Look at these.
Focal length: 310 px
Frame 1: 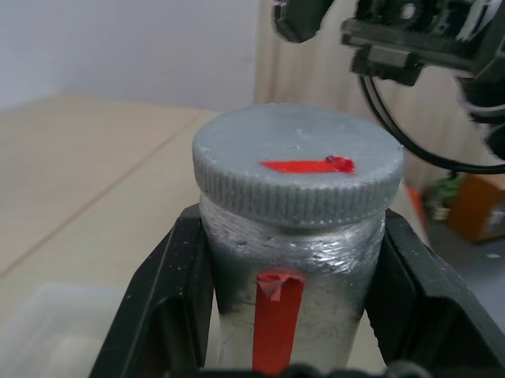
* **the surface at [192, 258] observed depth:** 6.7 cm
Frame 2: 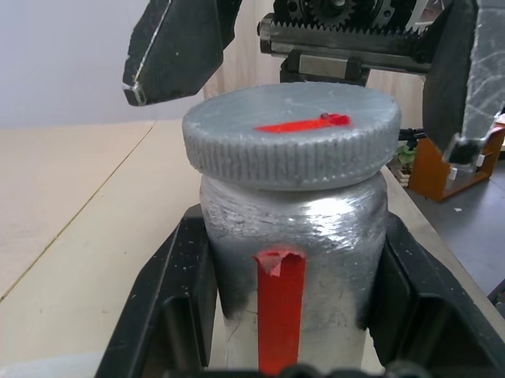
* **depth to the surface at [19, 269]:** 28.6 cm
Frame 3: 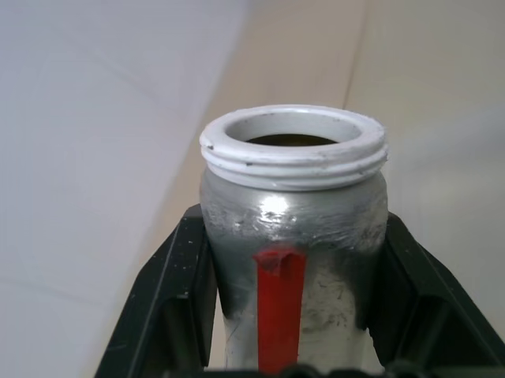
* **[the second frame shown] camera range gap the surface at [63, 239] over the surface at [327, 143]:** 26.2 cm
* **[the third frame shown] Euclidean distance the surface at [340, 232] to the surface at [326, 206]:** 0.6 cm
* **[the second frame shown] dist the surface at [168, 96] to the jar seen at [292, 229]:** 4.4 cm
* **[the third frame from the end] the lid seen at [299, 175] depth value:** 5.7 cm
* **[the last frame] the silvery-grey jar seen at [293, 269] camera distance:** 5.9 cm
